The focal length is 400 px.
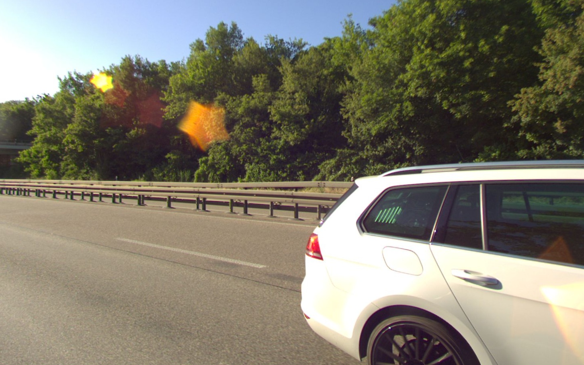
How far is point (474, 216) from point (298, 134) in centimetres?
2950

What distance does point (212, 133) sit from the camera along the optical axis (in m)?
36.6

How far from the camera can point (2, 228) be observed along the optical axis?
1011cm

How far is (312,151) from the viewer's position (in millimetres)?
33201

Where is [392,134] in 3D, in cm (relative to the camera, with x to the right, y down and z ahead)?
(697, -326, 2836)

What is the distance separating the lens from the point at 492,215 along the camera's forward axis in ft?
7.21

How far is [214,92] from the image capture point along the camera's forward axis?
40427 mm

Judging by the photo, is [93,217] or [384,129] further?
[384,129]

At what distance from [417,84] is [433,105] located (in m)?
2.80

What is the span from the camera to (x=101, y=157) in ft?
163

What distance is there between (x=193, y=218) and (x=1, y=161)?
82510 millimetres

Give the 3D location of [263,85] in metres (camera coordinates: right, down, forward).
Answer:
(-2.62, -8.59, 36.16)

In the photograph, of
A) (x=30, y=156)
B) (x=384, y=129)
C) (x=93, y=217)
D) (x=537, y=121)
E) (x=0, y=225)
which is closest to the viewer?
(x=0, y=225)

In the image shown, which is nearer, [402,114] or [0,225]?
[0,225]

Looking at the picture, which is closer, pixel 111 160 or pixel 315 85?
pixel 315 85

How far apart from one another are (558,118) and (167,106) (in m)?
39.0

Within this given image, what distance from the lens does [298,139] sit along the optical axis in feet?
101

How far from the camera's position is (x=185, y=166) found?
41.3m

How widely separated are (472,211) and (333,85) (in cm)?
3370

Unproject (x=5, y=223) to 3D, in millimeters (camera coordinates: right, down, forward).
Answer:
(-7946, 1118, 10680)

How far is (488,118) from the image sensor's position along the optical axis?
22.8 meters

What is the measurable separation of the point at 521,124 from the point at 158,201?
20.1m

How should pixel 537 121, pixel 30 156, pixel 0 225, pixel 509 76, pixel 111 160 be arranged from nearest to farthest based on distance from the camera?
pixel 0 225 < pixel 537 121 < pixel 509 76 < pixel 111 160 < pixel 30 156
